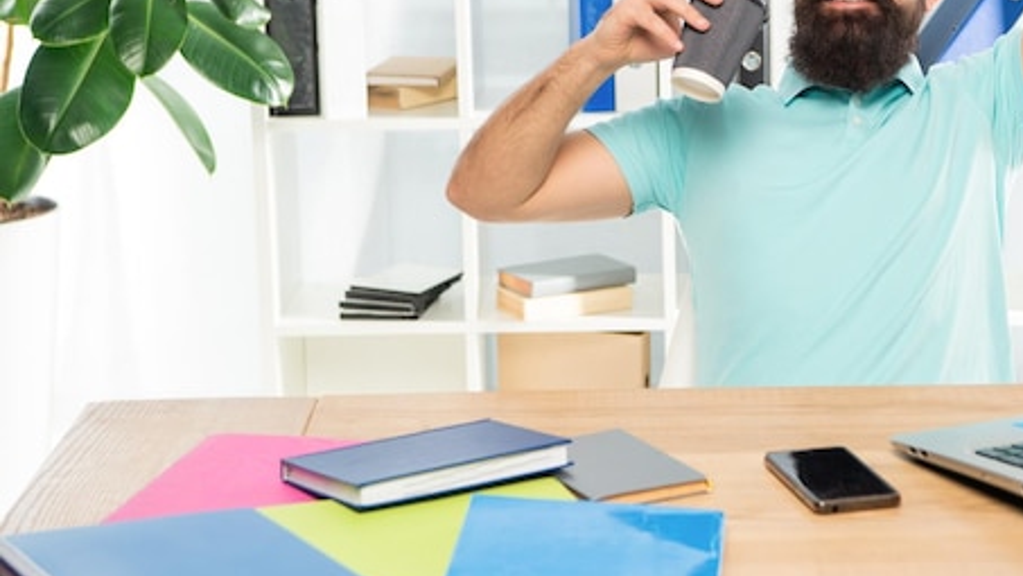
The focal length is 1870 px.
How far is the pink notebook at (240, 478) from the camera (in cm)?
166.9
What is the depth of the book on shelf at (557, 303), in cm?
372.6
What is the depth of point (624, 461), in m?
1.655
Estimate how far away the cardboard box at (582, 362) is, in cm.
377.9
